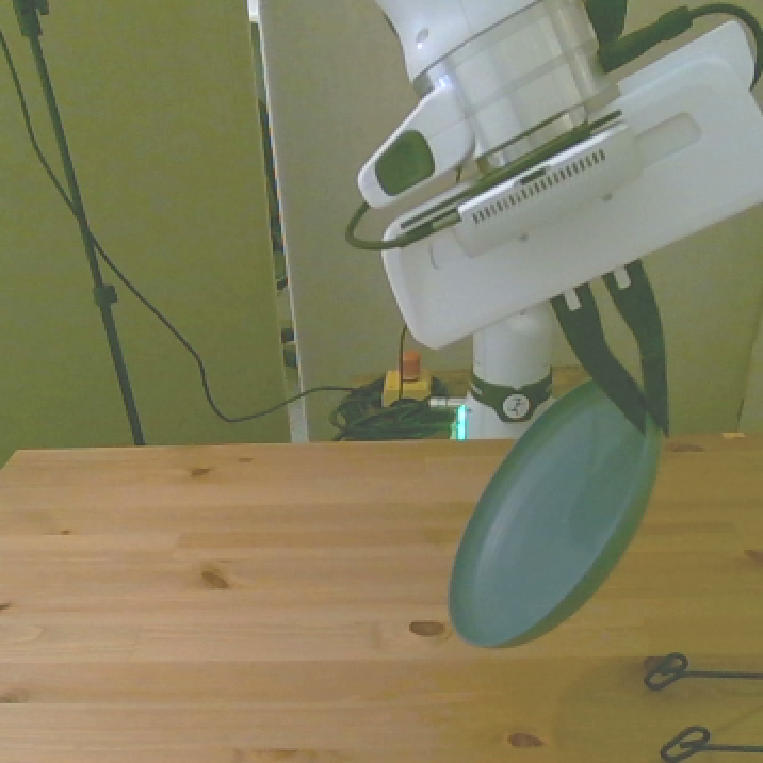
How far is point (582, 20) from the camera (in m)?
0.373
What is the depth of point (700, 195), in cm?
39.3
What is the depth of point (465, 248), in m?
0.431
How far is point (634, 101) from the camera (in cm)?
38.1
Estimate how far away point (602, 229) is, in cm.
41.0
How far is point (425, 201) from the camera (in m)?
0.416
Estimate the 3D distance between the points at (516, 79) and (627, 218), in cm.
8.6
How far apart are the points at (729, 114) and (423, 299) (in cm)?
16.9
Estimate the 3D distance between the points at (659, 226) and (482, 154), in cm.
9.3
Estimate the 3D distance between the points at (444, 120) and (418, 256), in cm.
7.2
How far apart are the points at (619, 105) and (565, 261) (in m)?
0.074
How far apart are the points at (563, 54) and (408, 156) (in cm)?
8.3
